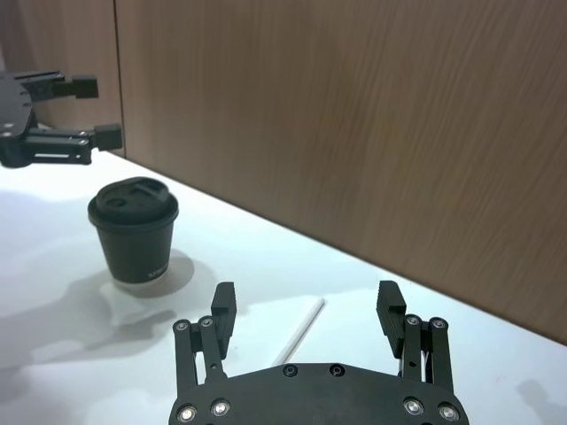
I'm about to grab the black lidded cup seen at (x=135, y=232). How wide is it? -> 0.083 metres.
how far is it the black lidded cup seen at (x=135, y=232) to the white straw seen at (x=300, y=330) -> 0.201 metres.
